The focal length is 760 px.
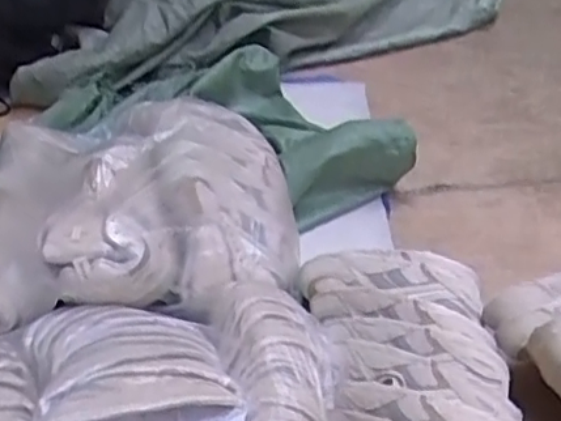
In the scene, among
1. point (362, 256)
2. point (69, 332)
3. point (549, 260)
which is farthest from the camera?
point (549, 260)

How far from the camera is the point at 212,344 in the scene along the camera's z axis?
814 millimetres

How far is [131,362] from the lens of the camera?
2.426 ft

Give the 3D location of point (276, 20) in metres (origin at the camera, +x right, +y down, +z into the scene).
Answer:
(-0.008, -0.382, 1.532)

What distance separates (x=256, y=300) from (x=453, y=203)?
49.1 centimetres

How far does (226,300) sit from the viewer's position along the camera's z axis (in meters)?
0.862

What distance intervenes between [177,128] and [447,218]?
0.443 m

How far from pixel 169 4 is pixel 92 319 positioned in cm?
83.8

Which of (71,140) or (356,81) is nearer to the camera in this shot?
(71,140)

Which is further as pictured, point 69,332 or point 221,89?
point 221,89

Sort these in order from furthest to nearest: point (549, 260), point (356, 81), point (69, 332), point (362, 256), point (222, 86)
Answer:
point (356, 81) > point (222, 86) > point (549, 260) > point (362, 256) > point (69, 332)

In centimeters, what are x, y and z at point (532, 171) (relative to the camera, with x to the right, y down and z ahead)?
(41.3, -6.3, 126.9)

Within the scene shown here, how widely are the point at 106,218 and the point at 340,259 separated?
289 millimetres

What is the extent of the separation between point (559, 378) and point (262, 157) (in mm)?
481

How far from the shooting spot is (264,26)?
1525 mm

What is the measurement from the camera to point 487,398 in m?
0.771

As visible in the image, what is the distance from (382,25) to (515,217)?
2.128ft

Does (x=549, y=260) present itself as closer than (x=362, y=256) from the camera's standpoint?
No

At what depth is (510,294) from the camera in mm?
843

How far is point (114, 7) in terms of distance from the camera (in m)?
1.638

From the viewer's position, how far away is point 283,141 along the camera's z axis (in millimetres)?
1216

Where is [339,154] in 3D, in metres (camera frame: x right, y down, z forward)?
(0.086, -0.082, 1.127)

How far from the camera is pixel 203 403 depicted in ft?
2.327
